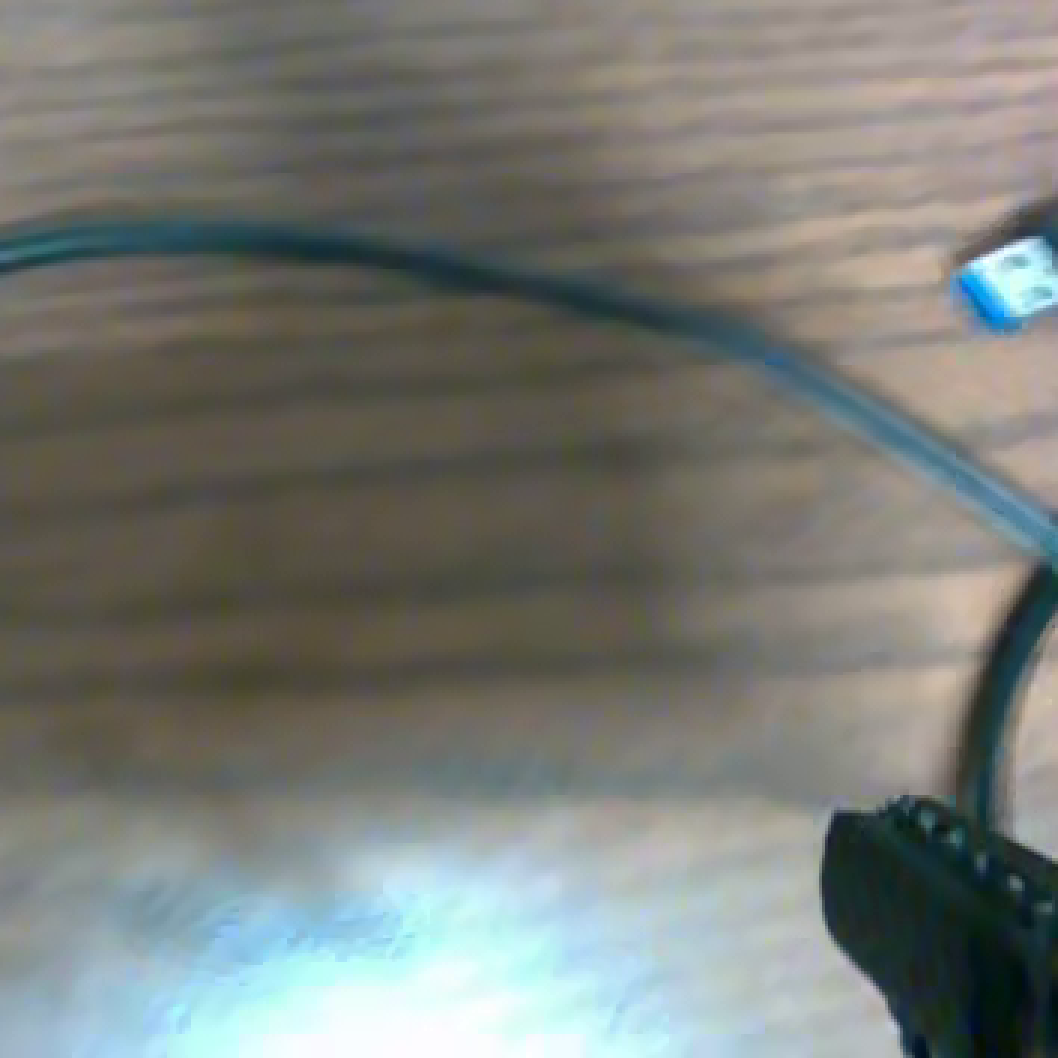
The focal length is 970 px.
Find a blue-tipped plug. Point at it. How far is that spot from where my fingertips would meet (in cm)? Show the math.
Where the fingertips would meet: pixel (382, 865), depth ~ 9.5 cm
Blue-tipped plug: pixel (1044, 273), depth ~ 14.4 cm
Ahead = object depth - fingertip depth = 14.4 - 9.5 = 4.9 cm
Right of the fingertips ~ 9.9 cm
Down from the fingertips ~ -7.1 cm
Distance = sqrt(ahead**2 + right**2 + down**2) = sqrt(4.9**2 + 9.9**2 + (-7.1)**2) = 13.1 cm
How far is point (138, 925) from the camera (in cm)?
12.6
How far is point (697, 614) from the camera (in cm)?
13.9
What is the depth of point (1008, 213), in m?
0.150
